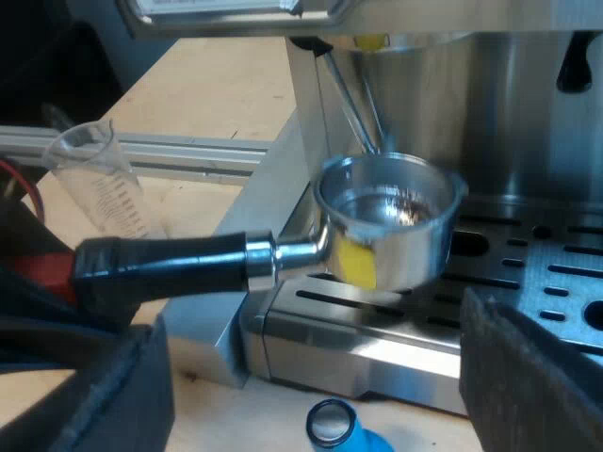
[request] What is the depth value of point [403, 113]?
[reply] Roughly 13.5 inches
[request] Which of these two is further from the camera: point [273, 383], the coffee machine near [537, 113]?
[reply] Point [273, 383]
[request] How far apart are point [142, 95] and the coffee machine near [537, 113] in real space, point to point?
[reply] Roughly 21.0 inches
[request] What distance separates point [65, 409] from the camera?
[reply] Roughly 3.0 inches
